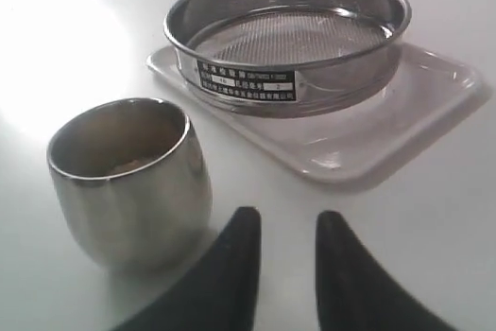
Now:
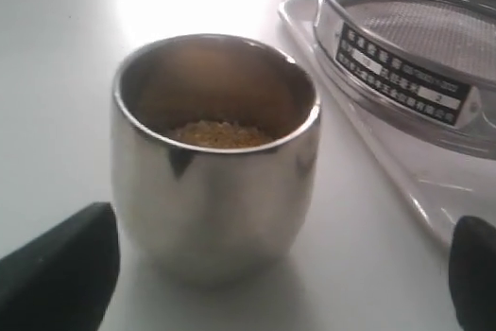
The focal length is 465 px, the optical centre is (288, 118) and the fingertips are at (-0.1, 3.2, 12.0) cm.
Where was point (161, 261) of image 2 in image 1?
[125, 263]
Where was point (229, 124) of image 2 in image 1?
[137, 161]
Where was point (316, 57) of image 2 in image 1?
[189, 90]
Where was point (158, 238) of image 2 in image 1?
[117, 249]
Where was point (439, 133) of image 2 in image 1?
[291, 109]
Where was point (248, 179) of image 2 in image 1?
[158, 182]
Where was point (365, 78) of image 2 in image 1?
[226, 92]
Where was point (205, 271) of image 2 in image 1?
[156, 256]
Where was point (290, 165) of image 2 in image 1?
[183, 164]
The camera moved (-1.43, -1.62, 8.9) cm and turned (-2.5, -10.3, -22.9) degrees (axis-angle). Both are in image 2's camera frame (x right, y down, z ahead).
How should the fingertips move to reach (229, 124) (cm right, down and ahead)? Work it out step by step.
In image 1: (137, 161)
Lens distortion: small
With the camera's turn undone = (137, 161) rotated by (2.5, 10.3, 22.9) degrees = (223, 96)
Shift in y = 96 - 124 = -28 px
Pixels from centre = 96 - 118 = -22 px
Depth = (focal length * move down - pixels from centre * move ahead) / shift = (465 * (-1.62) - (-22) * 8.9) / (-28) = (-753.3 - (-195.8)) / (-28) = -557.5 / (-28) = 19.9 cm
Right of the camera = (x - centre x) * depth / focal length = (229 - 288) * 19.9 / 465 = -2.5 cm
Down from the camera = (y - centre y) * depth / focal length = (124 - 118) * 19.9 / 465 = 0.3 cm
From the fingertips = (right, down, depth) - fingertips = (-2.5, 0.3, 19.9) - (-0.1, 3.2, 12.0) = (-2.4, -2.9, 7.9) cm
Between the fingers? no
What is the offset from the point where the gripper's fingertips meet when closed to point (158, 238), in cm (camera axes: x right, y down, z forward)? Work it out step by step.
In image 1: (117, 249)
Lens distortion: small
With the camera's turn undone = (117, 249) rotated by (2.5, 10.3, 22.9) degrees = (175, 165)
Shift in y = 165 - 238 = -73 px
Pixels from centre = 165 - 118 = 47 px
Depth = (focal length * move down - pixels from centre * move ahead) / shift = (465 * (-1.62) - 47 * 8.9) / (-73) = (-753.3 - 418.3) / (-73) = -1171.6 / (-73) = 16.0 cm
Right of the camera = (x - centre x) * depth / focal length = (158 - 288) * 16.0 / 465 = -4.5 cm
Down from the camera = (y - centre y) * depth / focal length = (238 - 118) * 16.0 / 465 = 4.1 cm
From the fingertips = (right, down, depth) - fingertips = (-4.5, 4.1, 16.0) - (-0.1, 3.2, 12.0) = (-4.4, 0.9, 4.0) cm
Between the fingers? no
